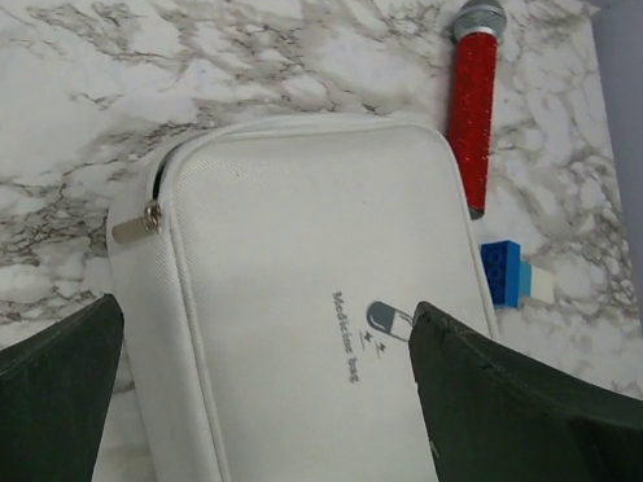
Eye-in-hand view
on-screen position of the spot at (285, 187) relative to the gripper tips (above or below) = above
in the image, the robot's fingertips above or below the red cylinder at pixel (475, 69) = below
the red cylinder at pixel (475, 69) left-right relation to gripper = right
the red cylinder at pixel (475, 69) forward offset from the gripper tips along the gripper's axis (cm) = 36.8
